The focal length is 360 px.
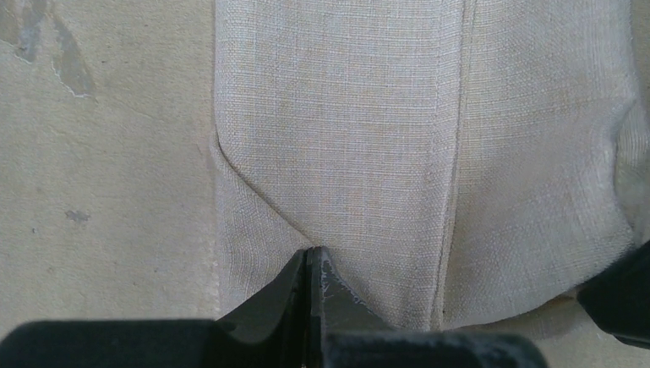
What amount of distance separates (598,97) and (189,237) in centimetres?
17.5

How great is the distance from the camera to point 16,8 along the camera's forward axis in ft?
0.505

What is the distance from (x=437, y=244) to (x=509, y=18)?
9.3 centimetres

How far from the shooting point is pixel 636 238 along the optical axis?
0.146 meters

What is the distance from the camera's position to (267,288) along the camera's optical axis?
0.338 feet

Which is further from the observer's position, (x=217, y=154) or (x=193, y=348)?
(x=217, y=154)

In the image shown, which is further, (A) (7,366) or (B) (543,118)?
(B) (543,118)

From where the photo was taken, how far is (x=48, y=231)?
0.162 meters

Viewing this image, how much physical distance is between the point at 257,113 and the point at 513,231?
4.46 inches

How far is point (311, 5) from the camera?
0.475 ft

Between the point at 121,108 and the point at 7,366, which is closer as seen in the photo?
the point at 7,366

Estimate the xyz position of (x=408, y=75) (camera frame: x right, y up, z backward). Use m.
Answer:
(0.034, 0.043, -0.146)

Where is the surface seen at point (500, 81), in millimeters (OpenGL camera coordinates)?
(70, 41, -144)

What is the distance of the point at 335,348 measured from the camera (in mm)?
33

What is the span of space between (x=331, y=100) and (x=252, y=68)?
0.034 meters

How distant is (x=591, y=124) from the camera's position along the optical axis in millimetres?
138

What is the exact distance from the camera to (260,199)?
15.3 cm

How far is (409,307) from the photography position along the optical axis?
0.499 feet

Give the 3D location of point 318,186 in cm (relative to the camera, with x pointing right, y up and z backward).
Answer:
(-0.3, -0.1, -15.1)

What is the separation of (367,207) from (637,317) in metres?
0.091
